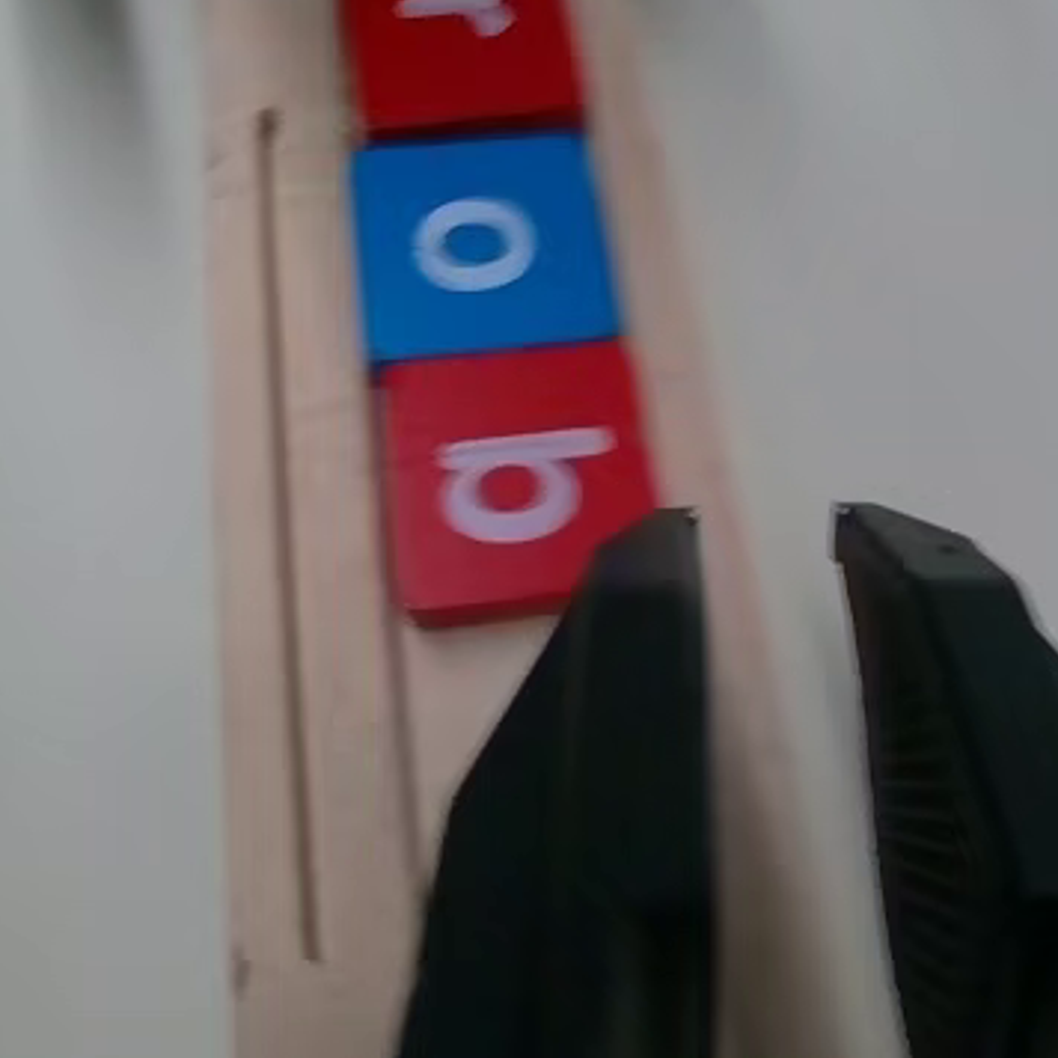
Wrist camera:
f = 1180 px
### Can I get the width of the blue tile?
A: 27 millimeters B: 14 millimeters
A

### Give me the range from the camera to the blue tile.
A: 132 millimeters B: 62 millimeters C: 29 millimeters D: 279 millimeters
A

